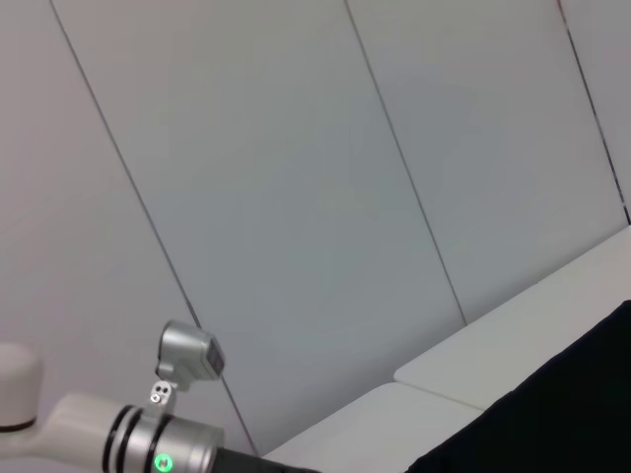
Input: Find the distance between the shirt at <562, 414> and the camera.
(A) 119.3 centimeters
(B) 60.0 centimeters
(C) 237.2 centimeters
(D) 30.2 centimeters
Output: B
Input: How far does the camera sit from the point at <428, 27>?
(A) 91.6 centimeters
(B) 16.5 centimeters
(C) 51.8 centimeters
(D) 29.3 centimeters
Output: A
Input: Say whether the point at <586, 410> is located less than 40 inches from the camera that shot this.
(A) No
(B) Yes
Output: B
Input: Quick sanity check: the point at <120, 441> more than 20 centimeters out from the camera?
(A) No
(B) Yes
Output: B
